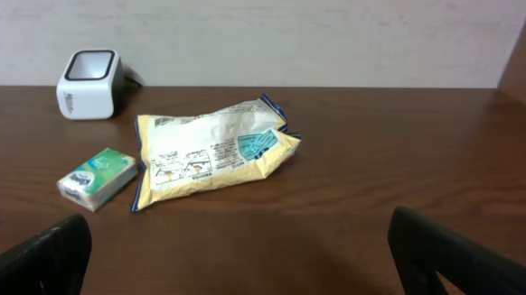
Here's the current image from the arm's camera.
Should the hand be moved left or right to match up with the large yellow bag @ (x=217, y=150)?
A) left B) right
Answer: A
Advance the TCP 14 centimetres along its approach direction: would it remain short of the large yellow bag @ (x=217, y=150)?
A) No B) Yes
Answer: B
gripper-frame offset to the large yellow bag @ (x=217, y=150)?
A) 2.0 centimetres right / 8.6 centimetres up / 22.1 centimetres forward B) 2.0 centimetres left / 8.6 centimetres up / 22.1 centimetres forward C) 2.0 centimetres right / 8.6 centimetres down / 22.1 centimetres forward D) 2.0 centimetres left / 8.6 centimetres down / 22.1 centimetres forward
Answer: D
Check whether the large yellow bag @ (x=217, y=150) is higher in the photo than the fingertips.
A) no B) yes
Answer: B
